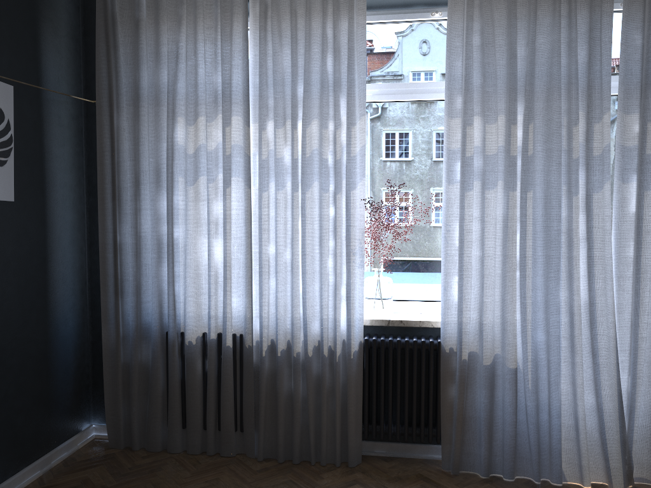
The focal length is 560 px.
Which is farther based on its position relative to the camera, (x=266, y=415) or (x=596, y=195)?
(x=266, y=415)

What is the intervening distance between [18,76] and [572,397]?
3402mm

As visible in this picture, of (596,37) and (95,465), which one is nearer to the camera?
(596,37)

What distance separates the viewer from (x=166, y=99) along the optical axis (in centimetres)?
334

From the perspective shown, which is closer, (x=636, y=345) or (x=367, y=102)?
(x=636, y=345)

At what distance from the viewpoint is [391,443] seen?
11.1 feet

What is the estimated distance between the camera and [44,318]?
126 inches

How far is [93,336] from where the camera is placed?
365 centimetres

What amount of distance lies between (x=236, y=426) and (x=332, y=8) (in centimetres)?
248

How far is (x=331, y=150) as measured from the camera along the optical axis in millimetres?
3171

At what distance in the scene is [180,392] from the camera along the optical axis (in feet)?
11.2

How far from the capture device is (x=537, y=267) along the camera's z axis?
9.99ft

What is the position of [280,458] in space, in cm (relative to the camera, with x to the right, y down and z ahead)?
(-26, 120, 329)

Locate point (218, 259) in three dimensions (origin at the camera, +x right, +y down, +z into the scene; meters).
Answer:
(-0.64, 0.04, 3.36)

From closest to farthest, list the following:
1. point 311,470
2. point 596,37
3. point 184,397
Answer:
1. point 596,37
2. point 311,470
3. point 184,397

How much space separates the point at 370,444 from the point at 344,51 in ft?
7.57

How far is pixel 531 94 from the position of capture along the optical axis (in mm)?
2960

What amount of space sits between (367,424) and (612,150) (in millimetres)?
2158

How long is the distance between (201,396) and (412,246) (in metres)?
1.59

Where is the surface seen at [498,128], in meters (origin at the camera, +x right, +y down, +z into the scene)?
(0.93, -0.67, 3.03)

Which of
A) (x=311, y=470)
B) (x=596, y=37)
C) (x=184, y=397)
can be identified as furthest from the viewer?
(x=184, y=397)

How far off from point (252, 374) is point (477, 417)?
1.30 meters

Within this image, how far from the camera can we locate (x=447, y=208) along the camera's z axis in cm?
310
